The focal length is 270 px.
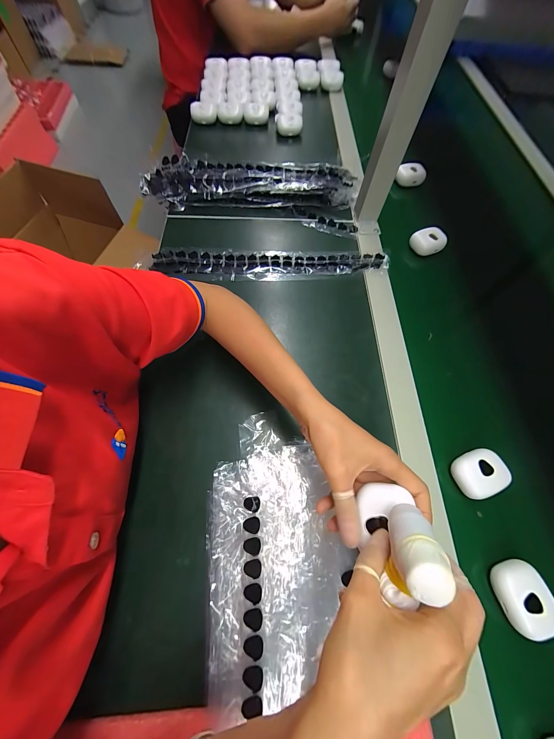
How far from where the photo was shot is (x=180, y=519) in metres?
0.300

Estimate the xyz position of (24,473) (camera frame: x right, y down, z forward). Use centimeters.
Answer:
(-14.5, 6.0, 15.6)

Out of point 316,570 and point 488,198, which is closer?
point 316,570

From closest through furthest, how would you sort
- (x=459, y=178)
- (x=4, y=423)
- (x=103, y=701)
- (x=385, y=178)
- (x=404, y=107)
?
1. (x=4, y=423)
2. (x=103, y=701)
3. (x=404, y=107)
4. (x=385, y=178)
5. (x=459, y=178)

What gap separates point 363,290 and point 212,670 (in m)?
0.473

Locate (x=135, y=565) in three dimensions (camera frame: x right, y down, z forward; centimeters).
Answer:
(-14.6, 20.2, 27.8)

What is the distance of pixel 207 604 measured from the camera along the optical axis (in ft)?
0.866

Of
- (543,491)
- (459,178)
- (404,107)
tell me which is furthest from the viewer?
(459,178)

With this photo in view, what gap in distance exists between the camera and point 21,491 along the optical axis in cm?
15.7

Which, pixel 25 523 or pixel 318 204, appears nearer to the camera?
pixel 25 523

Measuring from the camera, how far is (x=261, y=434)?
33.8 centimetres

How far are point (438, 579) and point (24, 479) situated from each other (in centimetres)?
23.3

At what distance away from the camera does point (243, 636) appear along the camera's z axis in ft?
0.819

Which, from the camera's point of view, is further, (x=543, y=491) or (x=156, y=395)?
(x=543, y=491)

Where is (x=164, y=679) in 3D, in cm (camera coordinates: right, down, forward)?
(-10.2, 27.9, 24.4)

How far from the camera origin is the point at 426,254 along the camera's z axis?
19.36 inches

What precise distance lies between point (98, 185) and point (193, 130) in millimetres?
454

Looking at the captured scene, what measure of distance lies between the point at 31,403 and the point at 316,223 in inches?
19.83

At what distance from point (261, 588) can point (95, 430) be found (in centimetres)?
21.5

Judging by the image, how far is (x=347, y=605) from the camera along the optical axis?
16.0cm

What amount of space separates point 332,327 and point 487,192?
1.030 m

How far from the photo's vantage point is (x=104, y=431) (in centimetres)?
22.8

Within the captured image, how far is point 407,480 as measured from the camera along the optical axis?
21.9 centimetres
